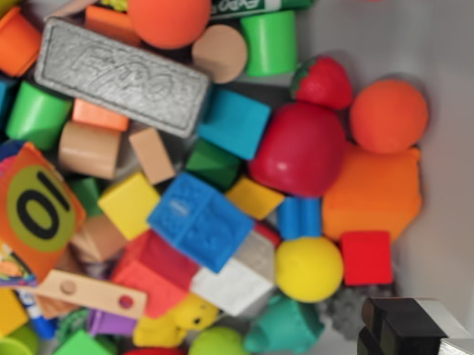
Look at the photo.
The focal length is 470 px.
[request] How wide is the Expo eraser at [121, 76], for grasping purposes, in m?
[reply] Somewhere near 0.049 m.
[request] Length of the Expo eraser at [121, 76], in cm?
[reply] Around 12.8 cm, longest side.
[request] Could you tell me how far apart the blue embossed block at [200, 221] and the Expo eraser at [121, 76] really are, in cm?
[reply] The distance is about 12.2 cm.
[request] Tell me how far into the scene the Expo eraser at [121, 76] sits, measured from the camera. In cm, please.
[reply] I'd say 34.5 cm.
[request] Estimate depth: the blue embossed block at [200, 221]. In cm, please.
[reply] I'd estimate 35.4 cm.
